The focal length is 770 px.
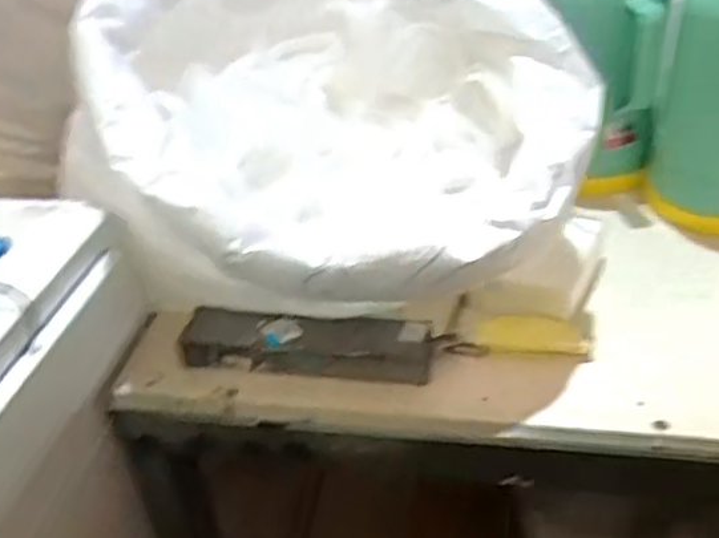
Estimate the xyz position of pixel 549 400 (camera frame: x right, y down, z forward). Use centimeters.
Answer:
(14.2, 9.8, 58.0)

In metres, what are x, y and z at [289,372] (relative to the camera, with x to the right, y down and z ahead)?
(-0.056, 0.083, 0.620)

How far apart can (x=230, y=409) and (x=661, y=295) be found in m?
0.375

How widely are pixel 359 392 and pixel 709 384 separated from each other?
0.867 feet

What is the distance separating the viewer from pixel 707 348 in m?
0.615

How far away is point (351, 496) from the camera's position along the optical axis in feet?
2.466

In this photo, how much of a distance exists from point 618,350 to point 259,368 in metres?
0.286

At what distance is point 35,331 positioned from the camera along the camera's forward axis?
531 millimetres

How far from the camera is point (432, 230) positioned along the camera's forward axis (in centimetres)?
62.9

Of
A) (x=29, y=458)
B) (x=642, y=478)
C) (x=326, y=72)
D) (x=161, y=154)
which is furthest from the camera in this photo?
(x=29, y=458)

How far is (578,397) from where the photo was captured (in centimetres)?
57.4

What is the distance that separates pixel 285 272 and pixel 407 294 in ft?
0.276

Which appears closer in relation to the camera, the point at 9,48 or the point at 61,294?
the point at 61,294

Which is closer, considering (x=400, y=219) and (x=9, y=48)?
(x=400, y=219)

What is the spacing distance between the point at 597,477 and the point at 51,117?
0.748 m

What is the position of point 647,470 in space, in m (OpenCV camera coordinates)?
(0.212, 0.148, 0.568)

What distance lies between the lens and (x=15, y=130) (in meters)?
0.969

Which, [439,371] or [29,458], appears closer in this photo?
[439,371]

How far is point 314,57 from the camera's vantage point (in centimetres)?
66.1

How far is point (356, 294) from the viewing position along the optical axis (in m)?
0.507

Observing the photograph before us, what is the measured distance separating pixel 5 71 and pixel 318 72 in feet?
1.536

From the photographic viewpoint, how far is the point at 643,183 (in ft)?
2.589

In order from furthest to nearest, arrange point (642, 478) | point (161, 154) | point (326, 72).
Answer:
point (326, 72)
point (642, 478)
point (161, 154)
